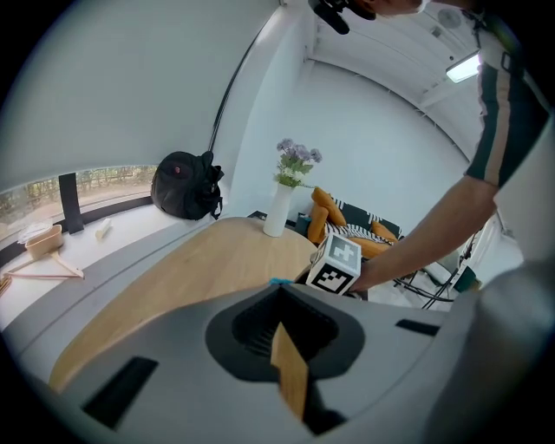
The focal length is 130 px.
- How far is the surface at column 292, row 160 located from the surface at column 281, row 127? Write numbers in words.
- sixty-four inches
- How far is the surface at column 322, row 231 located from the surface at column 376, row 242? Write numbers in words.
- thirty-one inches
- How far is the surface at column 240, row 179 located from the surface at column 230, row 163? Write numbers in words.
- eight inches
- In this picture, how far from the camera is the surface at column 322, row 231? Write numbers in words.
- fifty-five inches
